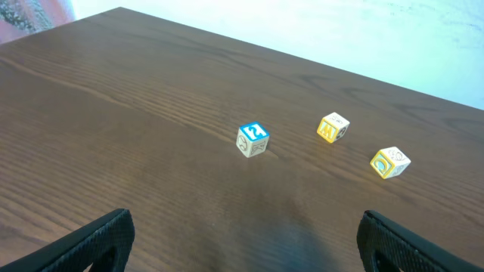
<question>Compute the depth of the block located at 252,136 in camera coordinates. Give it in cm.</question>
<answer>The depth is 30.3 centimeters.</answer>
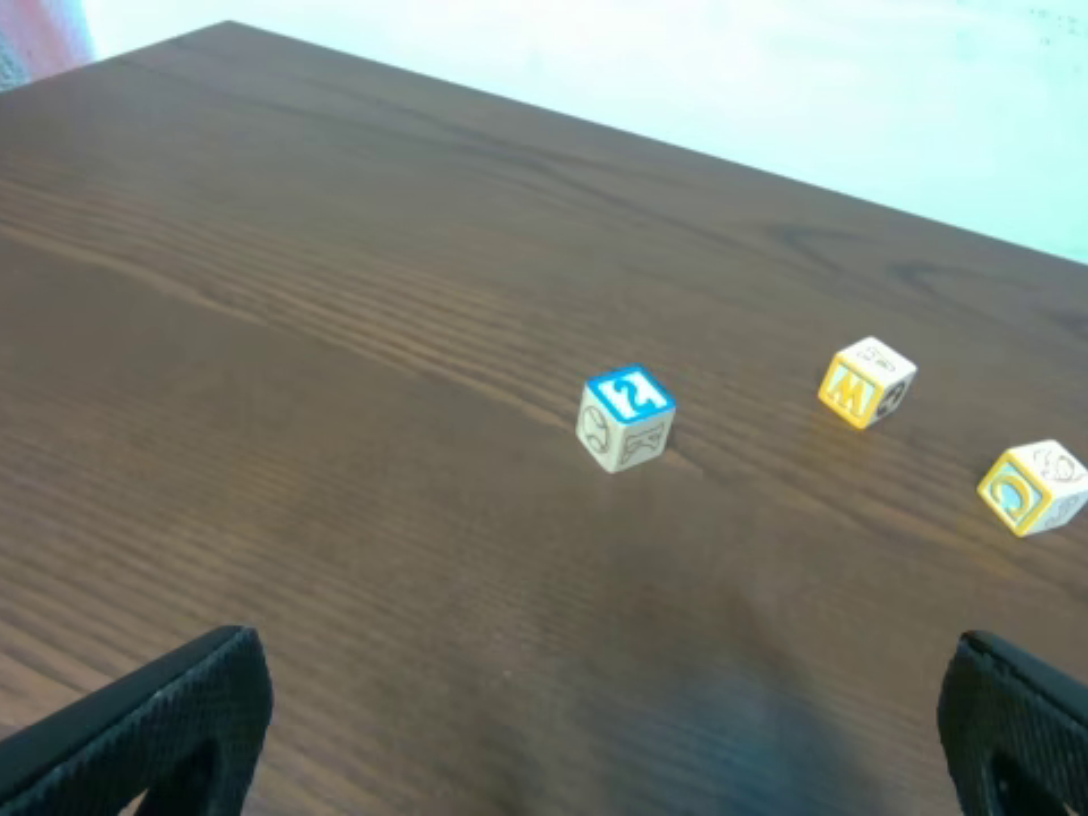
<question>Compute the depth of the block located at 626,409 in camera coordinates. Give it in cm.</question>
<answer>The depth is 30.3 centimeters.</answer>
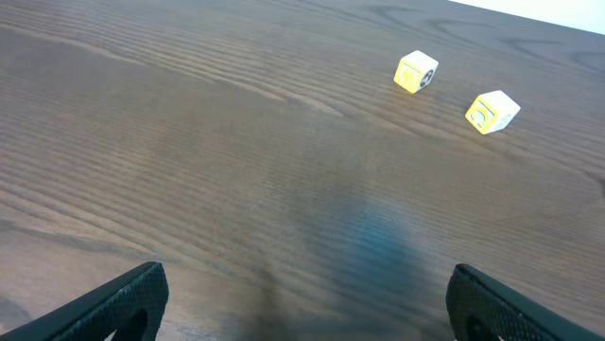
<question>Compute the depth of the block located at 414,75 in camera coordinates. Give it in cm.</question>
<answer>The depth is 32.9 centimeters.</answer>
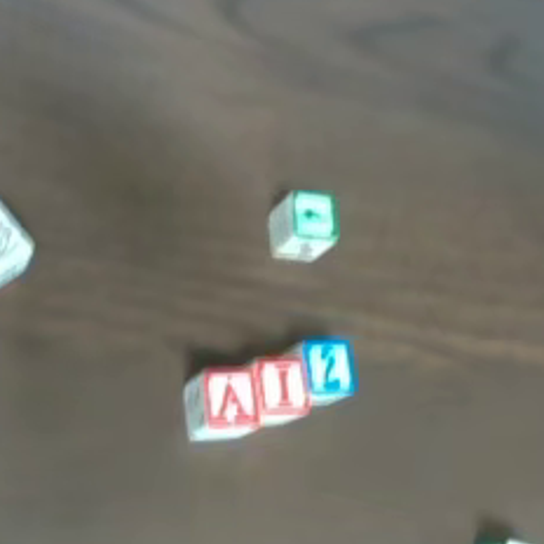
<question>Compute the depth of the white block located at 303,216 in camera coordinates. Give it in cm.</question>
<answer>The depth is 44.6 centimeters.</answer>
